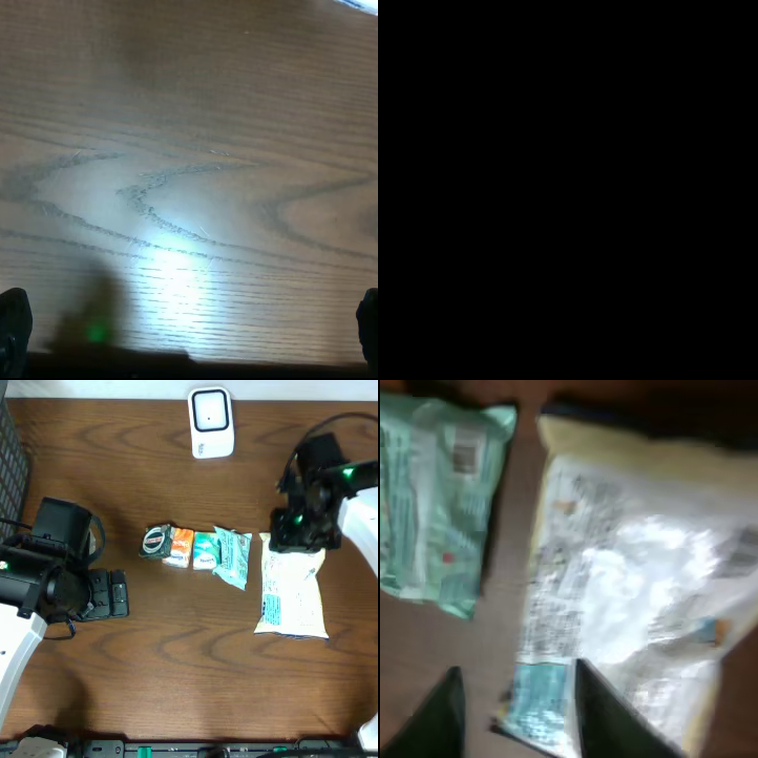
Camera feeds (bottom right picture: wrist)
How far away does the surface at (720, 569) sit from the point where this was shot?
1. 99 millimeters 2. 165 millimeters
2
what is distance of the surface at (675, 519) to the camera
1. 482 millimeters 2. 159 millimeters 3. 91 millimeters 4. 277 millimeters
2
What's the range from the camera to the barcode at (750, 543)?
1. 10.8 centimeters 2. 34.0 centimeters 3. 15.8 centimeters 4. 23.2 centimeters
3
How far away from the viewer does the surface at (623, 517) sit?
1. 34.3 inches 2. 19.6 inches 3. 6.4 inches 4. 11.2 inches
3
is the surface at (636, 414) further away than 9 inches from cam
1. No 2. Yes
1
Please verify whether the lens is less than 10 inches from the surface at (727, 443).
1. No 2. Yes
2
